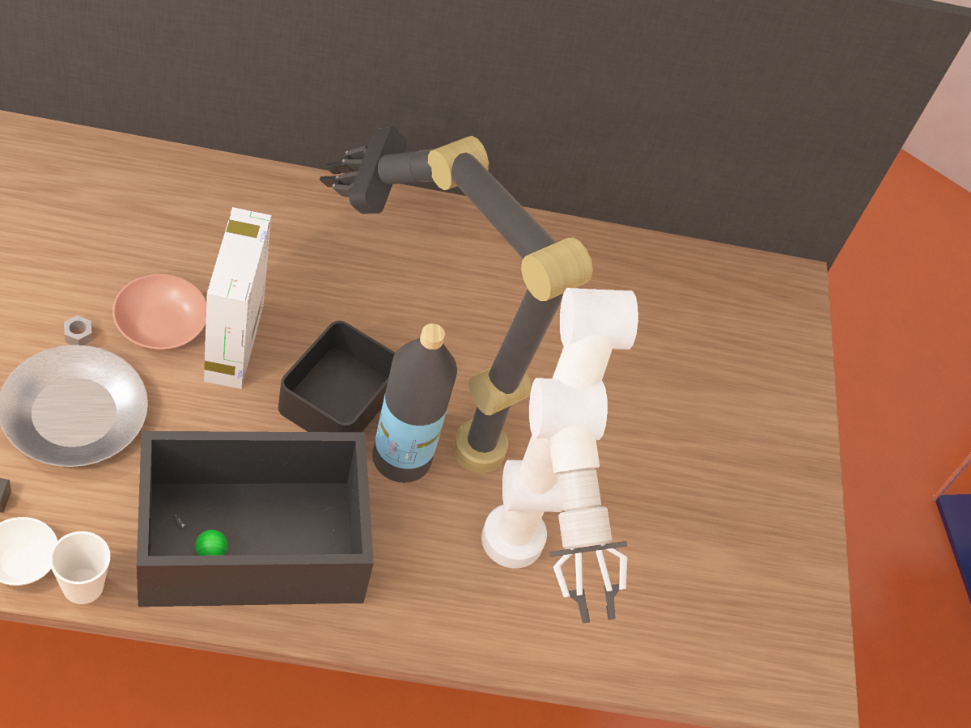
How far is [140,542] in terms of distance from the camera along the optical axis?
1.852 metres

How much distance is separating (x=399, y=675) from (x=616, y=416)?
54.7 centimetres

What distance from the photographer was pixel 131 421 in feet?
6.790

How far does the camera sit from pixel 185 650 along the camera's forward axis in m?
2.706

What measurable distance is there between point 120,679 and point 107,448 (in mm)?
777

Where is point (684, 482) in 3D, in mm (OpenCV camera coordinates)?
(299, 179, 2196)

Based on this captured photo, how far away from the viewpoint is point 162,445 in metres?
1.954

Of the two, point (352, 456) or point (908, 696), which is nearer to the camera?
point (352, 456)

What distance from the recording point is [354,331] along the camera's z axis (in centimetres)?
216.7

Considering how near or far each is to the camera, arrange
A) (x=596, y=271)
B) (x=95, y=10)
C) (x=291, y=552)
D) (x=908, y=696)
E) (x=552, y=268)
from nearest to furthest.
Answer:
1. (x=552, y=268)
2. (x=291, y=552)
3. (x=95, y=10)
4. (x=596, y=271)
5. (x=908, y=696)

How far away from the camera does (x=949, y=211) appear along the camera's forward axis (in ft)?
12.252

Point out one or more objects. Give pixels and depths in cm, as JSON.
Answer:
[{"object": "plate", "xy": [73, 405], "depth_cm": 208.1}, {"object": "ball", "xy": [211, 543], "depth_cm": 195.2}]

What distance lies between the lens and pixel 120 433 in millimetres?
2060

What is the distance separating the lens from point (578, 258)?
175.4cm

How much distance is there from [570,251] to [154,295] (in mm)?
755

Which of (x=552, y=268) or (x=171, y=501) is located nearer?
(x=552, y=268)

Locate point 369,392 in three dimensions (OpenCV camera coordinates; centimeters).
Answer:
(-17.4, 4.3, 218.4)

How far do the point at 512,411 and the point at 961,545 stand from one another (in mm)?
1379
